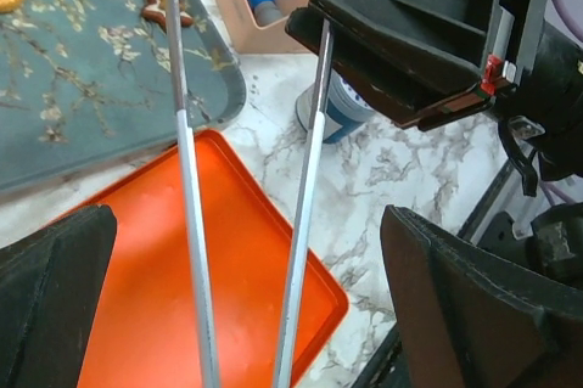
Query: From the viewpoint of someone looking out from the camera, is the brown star-shaped cookie at <153, 12> on their left or right?
Result: Left
Query: Gust hitting the brown star-shaped cookie at <153, 12> on its centre-facing side: would it move left or right in the photo?
Result: Left
